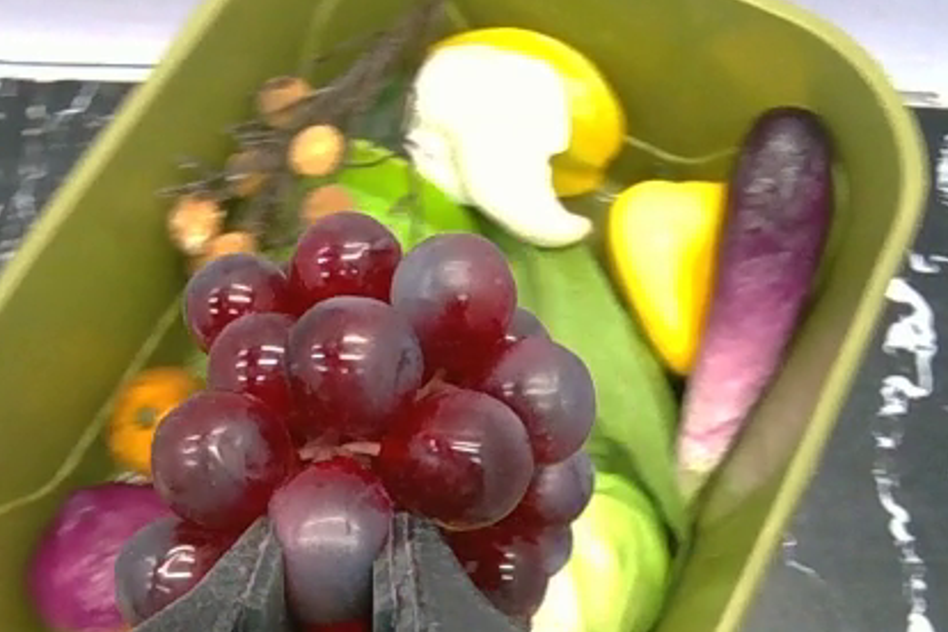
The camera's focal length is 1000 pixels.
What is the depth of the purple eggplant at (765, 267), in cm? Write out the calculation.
Physical size ≈ 13.9 cm
Opposite edges: (727, 452), (798, 111)
Size in pixels = √((798 - 727)² + (452 - 111)²) = 348 px
Distance from the camera = focal length × physical size / size in pixels = 1000 × 13.9 / 348 = 39.9 cm
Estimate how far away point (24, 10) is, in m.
0.562
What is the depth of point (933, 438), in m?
0.497
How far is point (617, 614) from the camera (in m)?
0.363
